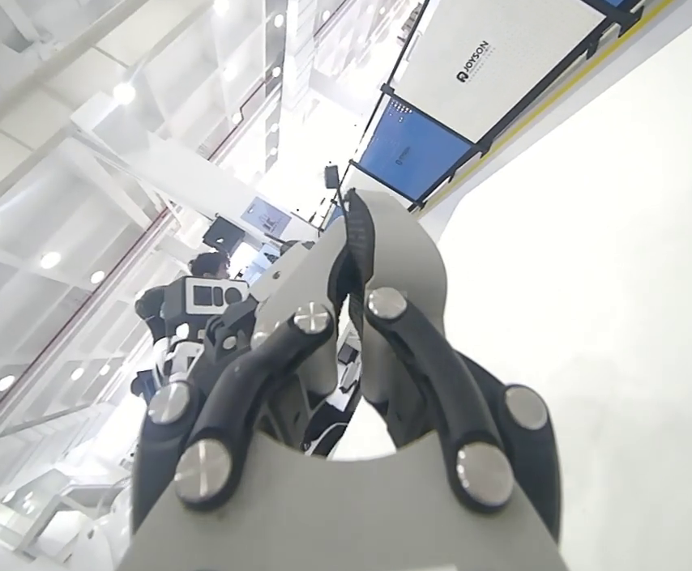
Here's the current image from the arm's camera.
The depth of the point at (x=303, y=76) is 7.5 metres.
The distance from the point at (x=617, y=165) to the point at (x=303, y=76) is 8.6 metres.
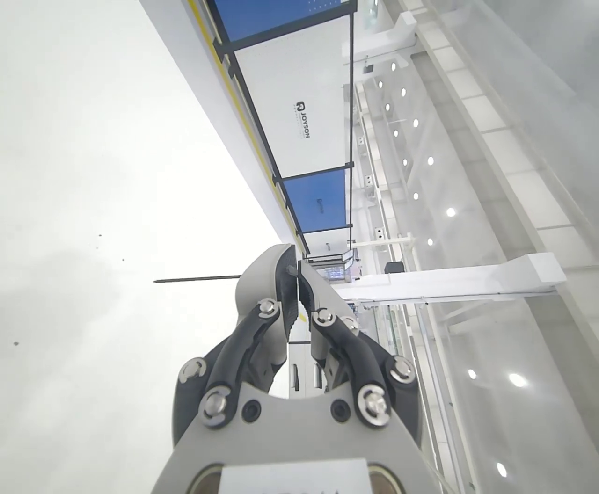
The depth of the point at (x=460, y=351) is 4.3 metres.
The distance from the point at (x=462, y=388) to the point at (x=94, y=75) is 6.0 metres.
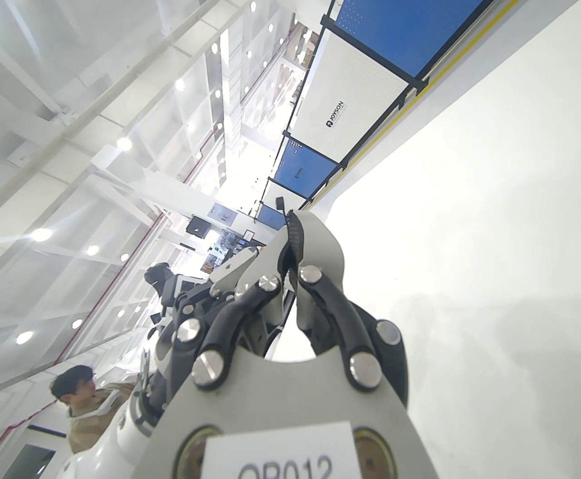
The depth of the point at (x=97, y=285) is 6.2 metres.
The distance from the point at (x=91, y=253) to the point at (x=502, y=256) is 8.0 metres.
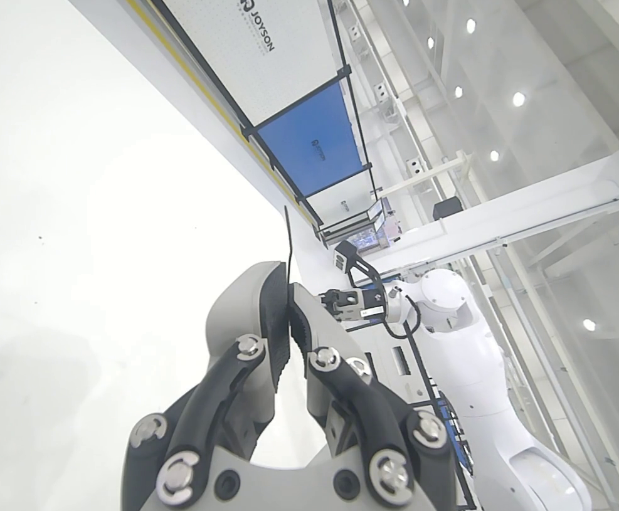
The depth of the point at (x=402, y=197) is 5.5 metres.
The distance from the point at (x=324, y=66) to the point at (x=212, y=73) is 0.8 metres.
